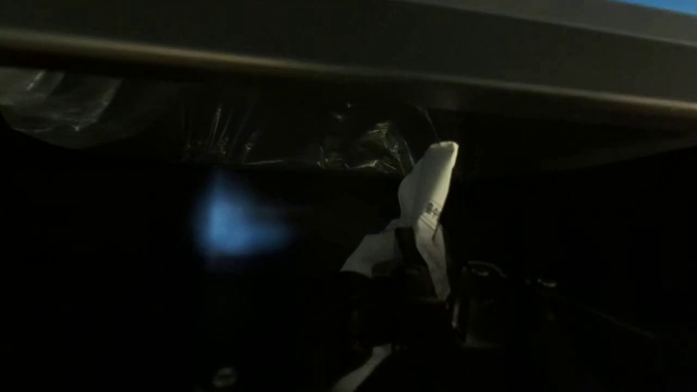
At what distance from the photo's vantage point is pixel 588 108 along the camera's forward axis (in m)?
0.099

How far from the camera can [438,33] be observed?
8.7 cm

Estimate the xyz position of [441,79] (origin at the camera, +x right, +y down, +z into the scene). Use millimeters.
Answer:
(20, -26, 88)

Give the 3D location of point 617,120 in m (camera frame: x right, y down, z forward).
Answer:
(0.071, -0.021, 0.107)

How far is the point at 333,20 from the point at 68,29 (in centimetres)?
5.0

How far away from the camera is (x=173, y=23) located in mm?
78

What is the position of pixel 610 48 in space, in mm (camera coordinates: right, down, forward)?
(62, -36, 95)

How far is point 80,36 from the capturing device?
75mm

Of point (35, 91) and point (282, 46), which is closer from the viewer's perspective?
point (282, 46)

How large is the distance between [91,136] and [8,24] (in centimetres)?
21.6

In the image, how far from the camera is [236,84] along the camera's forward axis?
89mm

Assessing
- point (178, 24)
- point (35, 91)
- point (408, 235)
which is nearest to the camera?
point (178, 24)

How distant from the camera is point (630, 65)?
97 mm

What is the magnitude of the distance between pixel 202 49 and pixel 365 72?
33mm

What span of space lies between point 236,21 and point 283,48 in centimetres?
1.1

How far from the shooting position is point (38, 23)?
7.4cm

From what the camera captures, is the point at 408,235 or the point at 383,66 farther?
the point at 408,235

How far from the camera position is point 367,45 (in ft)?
0.278

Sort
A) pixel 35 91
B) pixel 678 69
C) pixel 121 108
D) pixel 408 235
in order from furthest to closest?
pixel 121 108
pixel 35 91
pixel 408 235
pixel 678 69

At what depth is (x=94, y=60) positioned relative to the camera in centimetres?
8.0

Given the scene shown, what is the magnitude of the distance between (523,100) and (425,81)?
0.026 m

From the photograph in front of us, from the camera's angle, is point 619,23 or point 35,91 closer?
point 619,23

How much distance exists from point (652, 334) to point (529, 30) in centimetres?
7.9
